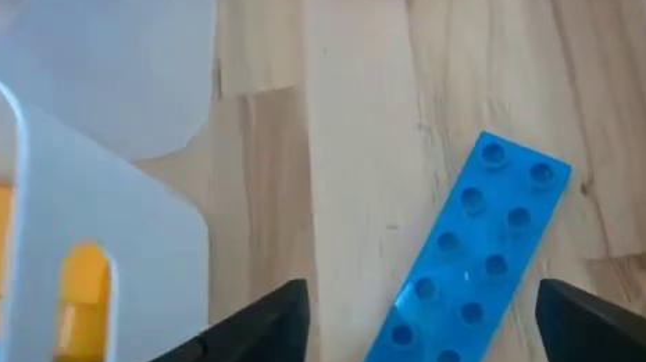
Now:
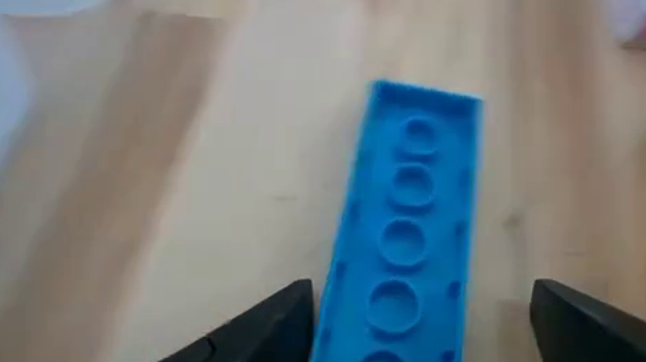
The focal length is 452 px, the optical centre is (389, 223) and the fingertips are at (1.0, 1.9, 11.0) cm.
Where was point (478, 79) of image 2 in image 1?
[523, 48]
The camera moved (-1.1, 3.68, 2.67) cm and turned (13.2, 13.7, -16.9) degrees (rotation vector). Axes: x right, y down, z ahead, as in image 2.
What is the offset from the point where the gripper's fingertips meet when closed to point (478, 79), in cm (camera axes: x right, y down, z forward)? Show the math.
In image 1: (523, 48)
Lens distortion: small
Without the rotation = (523, 48) rotated by (-13.2, -13.7, 16.9) degrees = (434, 190)
Shift in y = 190 - 79 = 111 px
Pixels from centre = 190 - 223 = -33 px
Depth = (focal length × move down - pixels from centre × move ahead) / shift = (452 × 3.68 - (-33) × 2.67) / 111 = (1663.36 - (-88.11)) / 111 = 1751.47 / 111 = 15.8 cm
Right of the camera = (x - centre x) × depth / focal length = (478 - 389) × 15.8 / 452 = 3.1 cm
Down from the camera = (y - centre y) × depth / focal length = (79 - 223) × 15.8 / 452 = -5.0 cm
Offset = (right, down, depth) - fingertips = (3.1, -5.0, 15.8) - (1.0, 1.9, 11.0) = (2.1, -6.9, 4.8) cm
Between the fingers? no
